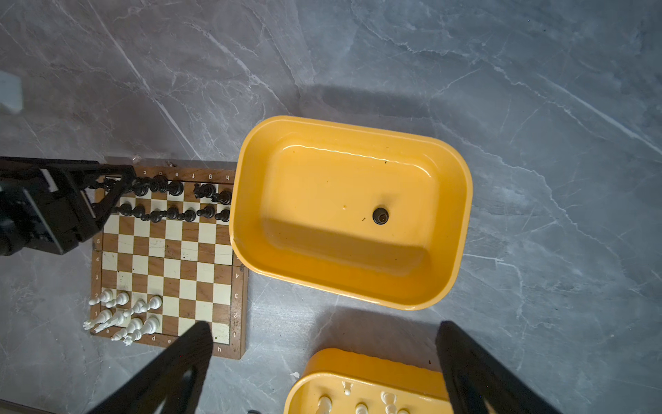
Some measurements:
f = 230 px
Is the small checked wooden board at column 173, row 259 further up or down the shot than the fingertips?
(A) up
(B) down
(A)
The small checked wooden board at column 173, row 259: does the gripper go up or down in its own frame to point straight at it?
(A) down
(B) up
(A)
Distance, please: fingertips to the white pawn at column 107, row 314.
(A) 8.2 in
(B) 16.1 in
(B)
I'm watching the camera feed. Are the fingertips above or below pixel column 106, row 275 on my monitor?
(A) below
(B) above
(A)
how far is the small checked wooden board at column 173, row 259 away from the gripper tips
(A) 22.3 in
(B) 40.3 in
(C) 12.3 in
(C)
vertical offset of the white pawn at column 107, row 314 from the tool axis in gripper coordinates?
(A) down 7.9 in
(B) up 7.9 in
(A)
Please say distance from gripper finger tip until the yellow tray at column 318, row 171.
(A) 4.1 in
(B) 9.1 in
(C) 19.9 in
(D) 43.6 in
(B)
